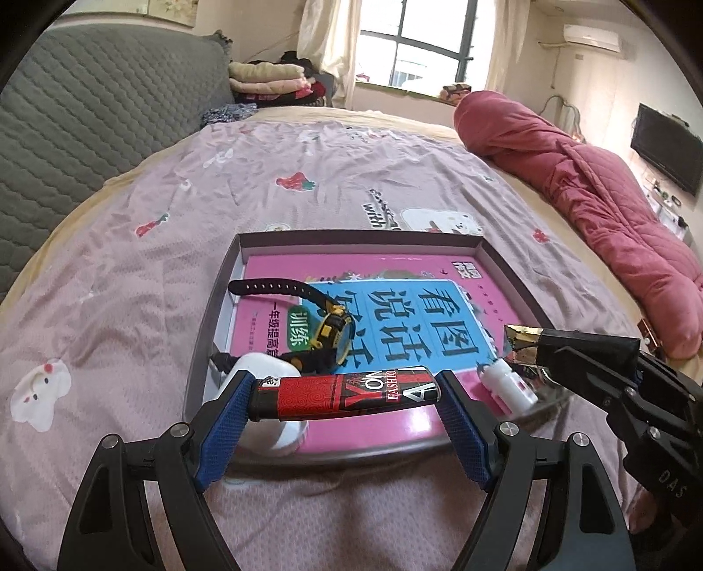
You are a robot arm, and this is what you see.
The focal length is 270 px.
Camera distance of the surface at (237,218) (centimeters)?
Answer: 34.5 centimeters
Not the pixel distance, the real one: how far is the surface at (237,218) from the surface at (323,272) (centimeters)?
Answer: 16.9 centimeters
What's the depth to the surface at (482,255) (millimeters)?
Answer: 317 millimeters
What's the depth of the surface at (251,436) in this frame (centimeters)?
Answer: 12.7 centimeters
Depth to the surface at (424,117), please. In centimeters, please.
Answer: 233.3 centimeters
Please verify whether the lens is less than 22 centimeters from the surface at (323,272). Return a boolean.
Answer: False
